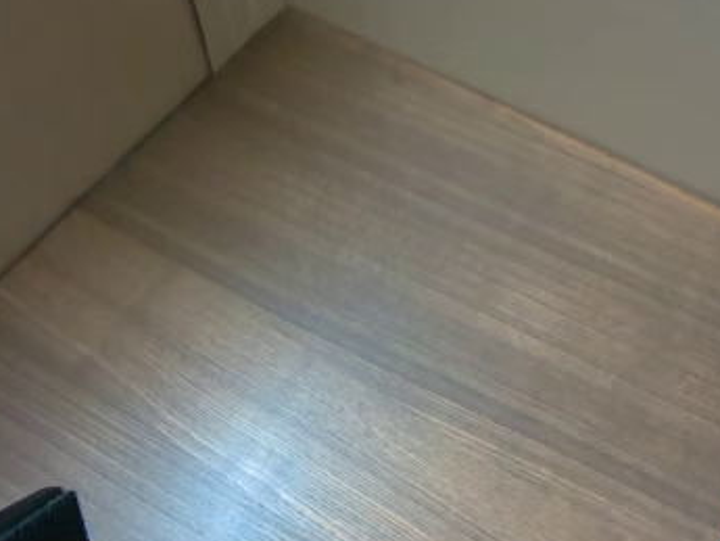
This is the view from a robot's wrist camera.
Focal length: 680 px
Q: The surface at (600, 17) closer than 720 millimeters to the lens? Reply YES or NO.
A: YES
Q: Find the real distance, not the image one, between the surface at (149, 224) and the surface at (236, 126).
A: 118 millimeters
Q: In this picture, how far from the camera is the surface at (222, 220)?
A: 549 millimeters
Q: What's the depth of the surface at (101, 143) in this frame?
A: 557 millimeters
Q: I'd like the distance from the camera to the surface at (149, 224).
A: 550 millimeters
Q: Next, the distance between the surface at (101, 143) and the surface at (157, 46).
A: 89 millimeters
Q: Give me the range from the camera to the surface at (236, 126).
A: 600 millimeters
Q: In this photo, does the surface at (710, 163) lie less than 800 millimeters from the point the shot was taken from? Reply YES or NO.
A: YES
